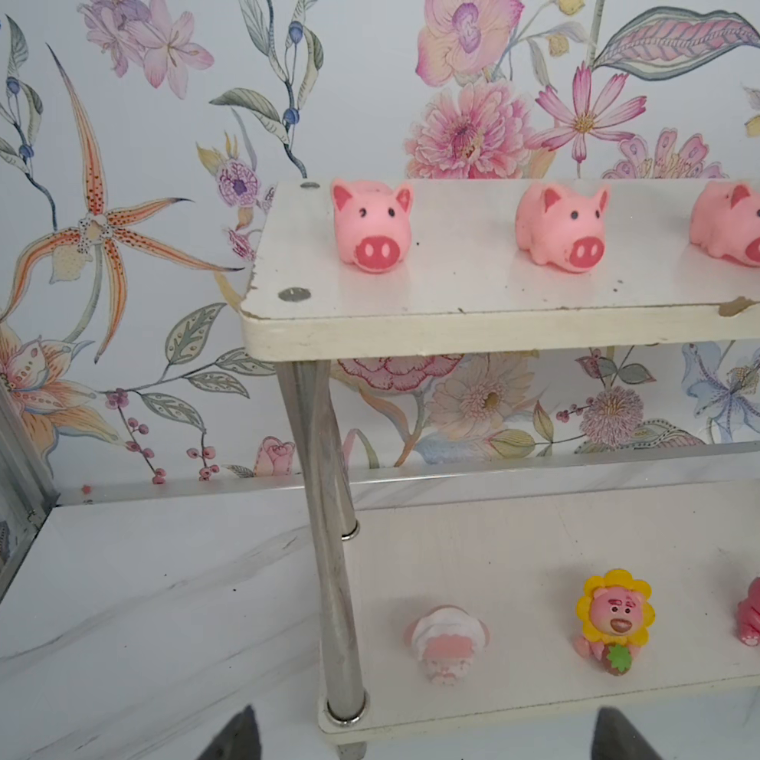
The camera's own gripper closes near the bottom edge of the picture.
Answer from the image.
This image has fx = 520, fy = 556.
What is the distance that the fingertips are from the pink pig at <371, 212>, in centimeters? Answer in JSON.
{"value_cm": 17.2}
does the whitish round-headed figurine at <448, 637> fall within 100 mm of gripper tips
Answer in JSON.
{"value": false}
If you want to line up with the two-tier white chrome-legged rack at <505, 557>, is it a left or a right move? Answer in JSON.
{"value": "right"}
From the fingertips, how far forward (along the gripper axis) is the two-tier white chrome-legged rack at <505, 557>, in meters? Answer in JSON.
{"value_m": 0.315}
